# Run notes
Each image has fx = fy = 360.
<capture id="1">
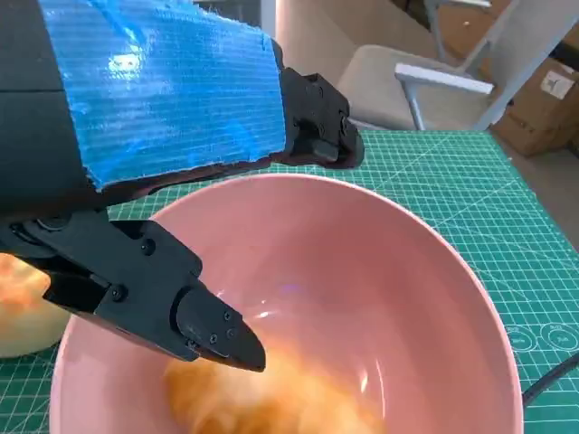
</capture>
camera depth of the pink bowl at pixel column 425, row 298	21.1 cm
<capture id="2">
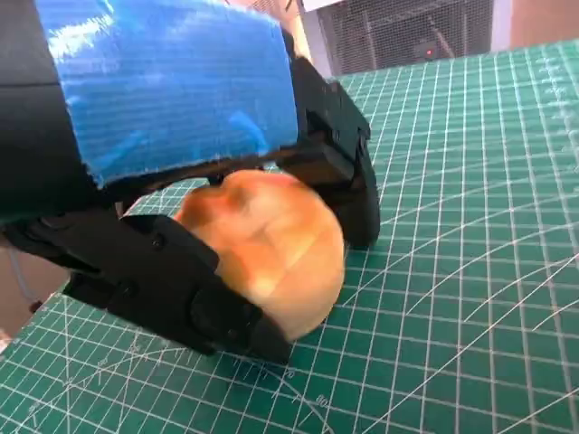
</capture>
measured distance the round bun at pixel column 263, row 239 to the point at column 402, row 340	6.3 cm
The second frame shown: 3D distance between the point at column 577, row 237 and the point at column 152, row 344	18.4 cm
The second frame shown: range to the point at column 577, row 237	13.8 cm
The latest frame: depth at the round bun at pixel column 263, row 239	11.6 cm
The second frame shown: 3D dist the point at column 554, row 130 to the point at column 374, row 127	10.0 cm
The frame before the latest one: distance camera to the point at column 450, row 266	19.3 cm
